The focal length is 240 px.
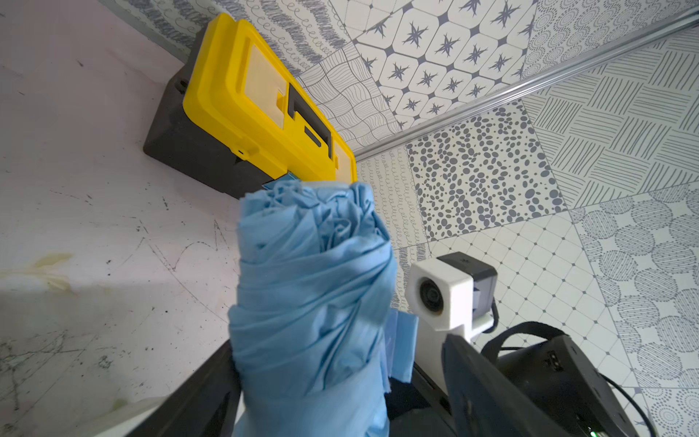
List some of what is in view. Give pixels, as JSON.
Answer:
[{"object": "umbrella", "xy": [310, 288]}]

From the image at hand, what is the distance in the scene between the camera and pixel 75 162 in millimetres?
280

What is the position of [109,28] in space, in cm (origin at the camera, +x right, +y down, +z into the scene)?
(-33.4, -24.5, 34.6)

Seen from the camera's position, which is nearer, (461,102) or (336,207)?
(336,207)

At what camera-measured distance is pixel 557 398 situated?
0.518ft

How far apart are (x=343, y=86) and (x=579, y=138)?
0.602m

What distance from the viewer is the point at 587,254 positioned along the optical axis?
563 mm

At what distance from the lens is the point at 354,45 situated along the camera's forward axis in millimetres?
508

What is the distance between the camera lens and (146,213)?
1.088 feet

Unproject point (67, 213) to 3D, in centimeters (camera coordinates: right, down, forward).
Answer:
(-29.9, 0.1, 26.4)

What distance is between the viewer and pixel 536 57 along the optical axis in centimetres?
61.1

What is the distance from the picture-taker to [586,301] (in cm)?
55.1

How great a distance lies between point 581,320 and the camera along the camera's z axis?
55.0cm

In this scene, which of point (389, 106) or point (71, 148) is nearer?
point (71, 148)

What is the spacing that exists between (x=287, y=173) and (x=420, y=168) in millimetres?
552

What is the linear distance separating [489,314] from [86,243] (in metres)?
0.397

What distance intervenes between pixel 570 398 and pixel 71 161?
49.6 centimetres

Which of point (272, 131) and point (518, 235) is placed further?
point (518, 235)
